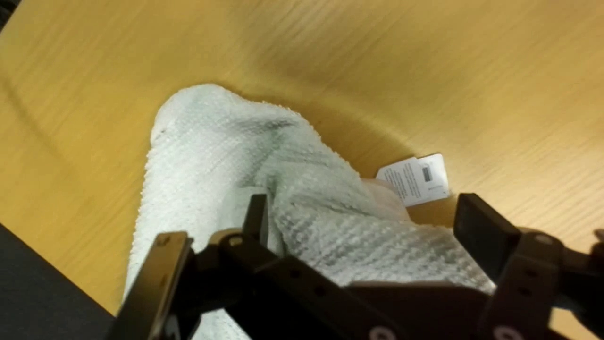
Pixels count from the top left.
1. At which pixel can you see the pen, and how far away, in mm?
Not in the image.
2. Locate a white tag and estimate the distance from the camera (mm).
(417,180), 240 millimetres
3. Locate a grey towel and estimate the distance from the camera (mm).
(203,165), 240 millimetres
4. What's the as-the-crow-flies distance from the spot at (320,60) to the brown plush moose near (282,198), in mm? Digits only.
Brown plush moose not visible.
